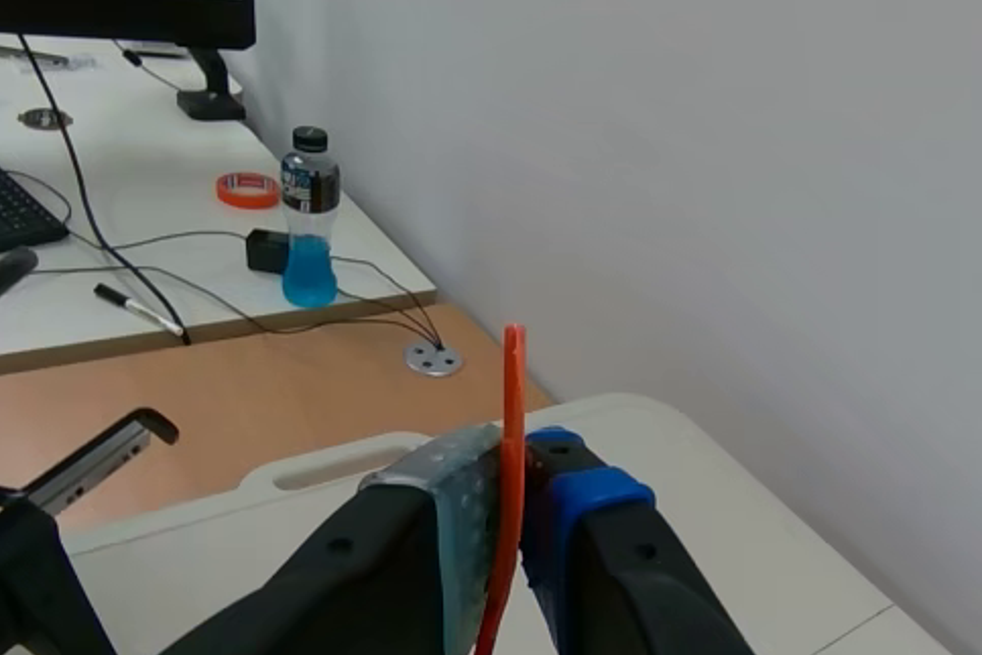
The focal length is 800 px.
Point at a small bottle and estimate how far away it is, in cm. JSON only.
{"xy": [312, 180], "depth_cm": 92.6}
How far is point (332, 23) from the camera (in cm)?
120.2
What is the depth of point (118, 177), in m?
1.168
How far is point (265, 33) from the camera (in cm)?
140.6
